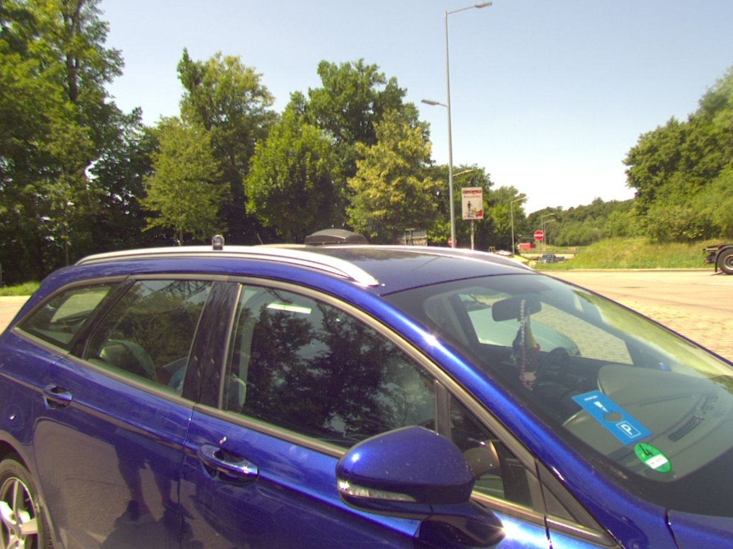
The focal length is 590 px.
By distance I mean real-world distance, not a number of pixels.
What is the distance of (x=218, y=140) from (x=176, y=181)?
1483 cm

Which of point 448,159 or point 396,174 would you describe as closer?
point 396,174

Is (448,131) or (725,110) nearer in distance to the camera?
(448,131)

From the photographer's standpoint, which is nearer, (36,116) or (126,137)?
(36,116)

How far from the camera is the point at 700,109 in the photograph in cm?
4866

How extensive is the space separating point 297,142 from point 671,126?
31.4 m

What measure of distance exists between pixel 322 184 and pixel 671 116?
101 ft

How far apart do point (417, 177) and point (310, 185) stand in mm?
11393

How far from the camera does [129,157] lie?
1511 inches

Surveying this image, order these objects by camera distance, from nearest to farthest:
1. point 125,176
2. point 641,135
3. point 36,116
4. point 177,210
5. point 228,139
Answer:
point 36,116, point 177,210, point 125,176, point 228,139, point 641,135

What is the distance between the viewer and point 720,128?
46852 mm

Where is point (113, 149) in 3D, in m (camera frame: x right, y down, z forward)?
(-16.61, -8.00, 38.26)

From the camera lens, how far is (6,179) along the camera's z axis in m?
25.6

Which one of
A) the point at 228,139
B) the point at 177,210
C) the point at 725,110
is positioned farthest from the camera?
the point at 725,110

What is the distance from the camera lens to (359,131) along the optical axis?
7063cm

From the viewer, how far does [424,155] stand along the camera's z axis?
78.4ft

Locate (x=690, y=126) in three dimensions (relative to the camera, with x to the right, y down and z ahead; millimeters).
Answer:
(27012, -11991, 48899)

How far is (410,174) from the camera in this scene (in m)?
24.5

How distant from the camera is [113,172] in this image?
3919cm

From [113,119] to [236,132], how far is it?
9988 mm

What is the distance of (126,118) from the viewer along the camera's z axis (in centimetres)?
4265

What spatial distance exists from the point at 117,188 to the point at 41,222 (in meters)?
9.94

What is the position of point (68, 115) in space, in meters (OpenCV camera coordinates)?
(-16.00, -8.31, 31.17)
